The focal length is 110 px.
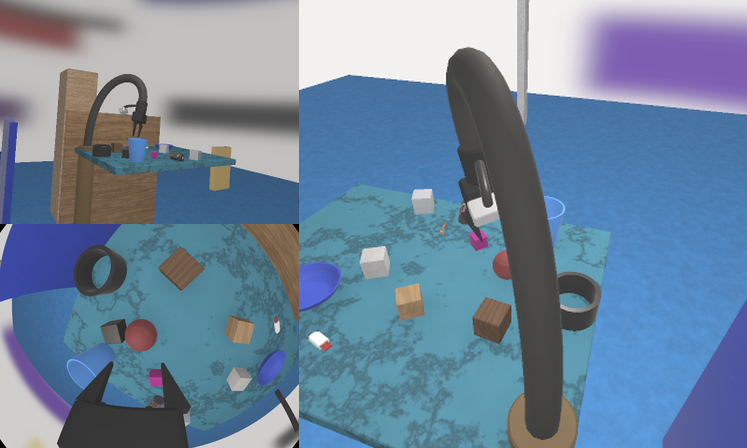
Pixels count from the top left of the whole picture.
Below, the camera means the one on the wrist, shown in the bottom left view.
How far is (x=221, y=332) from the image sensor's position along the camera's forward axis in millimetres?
193

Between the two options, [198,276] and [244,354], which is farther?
[244,354]

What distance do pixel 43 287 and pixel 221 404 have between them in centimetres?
87.5

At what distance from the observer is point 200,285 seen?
17.0 centimetres

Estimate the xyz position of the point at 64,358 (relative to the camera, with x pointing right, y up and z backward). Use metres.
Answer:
(-1.614, -0.422, -1.702)

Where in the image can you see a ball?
(141, 335)

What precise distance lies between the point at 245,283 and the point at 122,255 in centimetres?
24.3

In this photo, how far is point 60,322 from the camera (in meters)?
1.40

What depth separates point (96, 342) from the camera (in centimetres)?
25.9

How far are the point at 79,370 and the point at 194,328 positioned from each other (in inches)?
10.25

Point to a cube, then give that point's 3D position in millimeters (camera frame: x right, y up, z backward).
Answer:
(114, 331), at (-63, 8, -194)

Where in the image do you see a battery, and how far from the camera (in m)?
(156, 402), 0.265 m

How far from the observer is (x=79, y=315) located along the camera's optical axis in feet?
0.79

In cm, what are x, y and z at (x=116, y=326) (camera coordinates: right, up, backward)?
(-5.8, 1.7, -18.9)

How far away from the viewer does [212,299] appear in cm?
17.5

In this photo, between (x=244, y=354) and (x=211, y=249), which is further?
(x=244, y=354)

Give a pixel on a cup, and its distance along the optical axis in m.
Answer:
(92, 362), 0.178 m

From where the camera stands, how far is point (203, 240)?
135mm

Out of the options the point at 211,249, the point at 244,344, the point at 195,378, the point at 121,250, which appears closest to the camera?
the point at 211,249

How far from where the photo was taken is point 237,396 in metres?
0.25

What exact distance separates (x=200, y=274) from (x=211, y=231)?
101 mm

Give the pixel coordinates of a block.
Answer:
(156,377)
